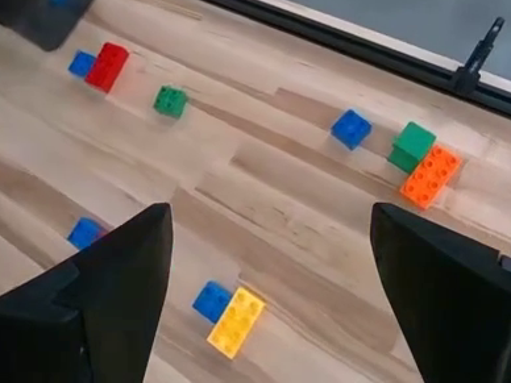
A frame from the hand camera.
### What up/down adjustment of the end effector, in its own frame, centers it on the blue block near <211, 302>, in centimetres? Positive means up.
-25.7

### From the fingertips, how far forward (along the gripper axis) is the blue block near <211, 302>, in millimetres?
272

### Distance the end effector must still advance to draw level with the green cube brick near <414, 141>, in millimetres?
298

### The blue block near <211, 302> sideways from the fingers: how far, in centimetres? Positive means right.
-3.8

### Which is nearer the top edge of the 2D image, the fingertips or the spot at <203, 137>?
the spot at <203, 137>

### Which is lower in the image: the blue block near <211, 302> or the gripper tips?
the blue block near <211, 302>

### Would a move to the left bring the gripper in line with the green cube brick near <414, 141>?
no

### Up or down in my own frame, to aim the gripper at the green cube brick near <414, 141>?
down

